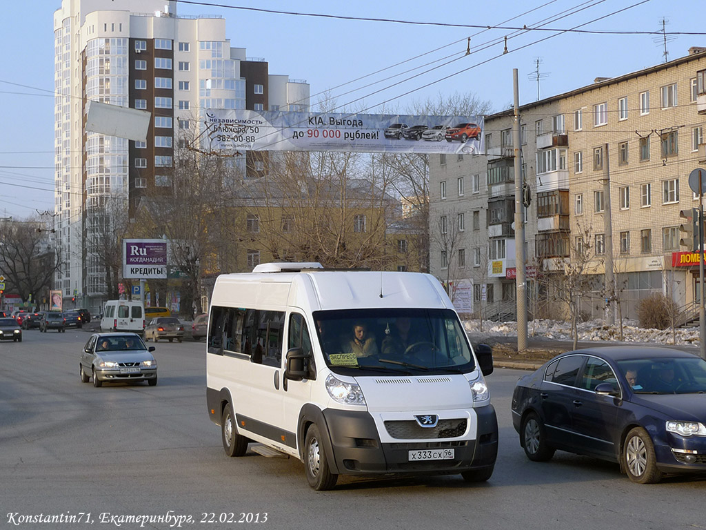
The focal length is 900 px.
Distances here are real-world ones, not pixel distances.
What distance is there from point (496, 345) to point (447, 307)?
25.3m

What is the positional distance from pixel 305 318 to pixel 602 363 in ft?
11.5

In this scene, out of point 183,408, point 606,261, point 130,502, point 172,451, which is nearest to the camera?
point 130,502

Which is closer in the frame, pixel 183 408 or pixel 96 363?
pixel 183 408

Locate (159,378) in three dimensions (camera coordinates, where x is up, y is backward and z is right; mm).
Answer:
(-3229, -25531, -5507)

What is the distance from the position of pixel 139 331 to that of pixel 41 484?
48.7 meters

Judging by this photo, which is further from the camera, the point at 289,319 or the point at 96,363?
the point at 96,363

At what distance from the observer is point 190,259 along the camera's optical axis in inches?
2349

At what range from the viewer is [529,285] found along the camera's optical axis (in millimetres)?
58312

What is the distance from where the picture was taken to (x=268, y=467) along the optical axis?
35.0 feet

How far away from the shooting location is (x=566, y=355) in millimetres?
11188

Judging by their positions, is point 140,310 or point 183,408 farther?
point 140,310

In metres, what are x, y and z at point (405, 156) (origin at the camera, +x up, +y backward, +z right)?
(9.15, -76.00, 4.41)

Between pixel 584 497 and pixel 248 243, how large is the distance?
35.7 m

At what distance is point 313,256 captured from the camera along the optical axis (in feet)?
135

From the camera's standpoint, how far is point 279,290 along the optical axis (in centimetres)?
1045

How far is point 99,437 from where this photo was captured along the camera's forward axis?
1369 cm

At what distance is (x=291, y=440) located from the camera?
955 centimetres

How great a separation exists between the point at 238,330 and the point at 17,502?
3744 millimetres

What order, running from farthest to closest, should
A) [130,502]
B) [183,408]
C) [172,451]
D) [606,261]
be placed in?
[606,261] → [183,408] → [172,451] → [130,502]

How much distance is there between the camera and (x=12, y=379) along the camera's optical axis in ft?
87.1

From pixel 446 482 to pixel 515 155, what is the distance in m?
21.7

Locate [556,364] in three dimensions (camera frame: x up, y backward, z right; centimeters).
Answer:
(-125, -1125, 255)
